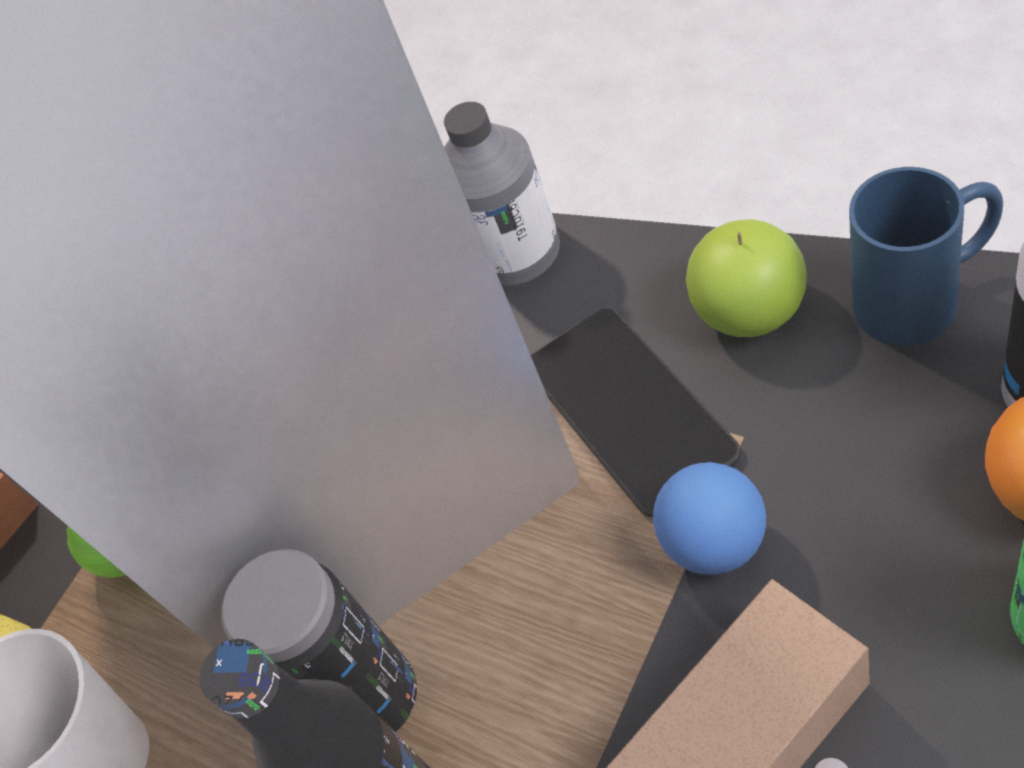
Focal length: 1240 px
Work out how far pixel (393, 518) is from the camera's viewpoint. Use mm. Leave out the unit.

724

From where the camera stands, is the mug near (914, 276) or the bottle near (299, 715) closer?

bottle

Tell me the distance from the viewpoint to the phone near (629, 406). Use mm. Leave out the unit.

827

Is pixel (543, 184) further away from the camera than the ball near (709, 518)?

yes

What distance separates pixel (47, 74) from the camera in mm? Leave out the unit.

437

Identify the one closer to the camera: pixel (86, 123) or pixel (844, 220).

pixel (86, 123)

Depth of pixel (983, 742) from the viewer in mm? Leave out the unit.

664

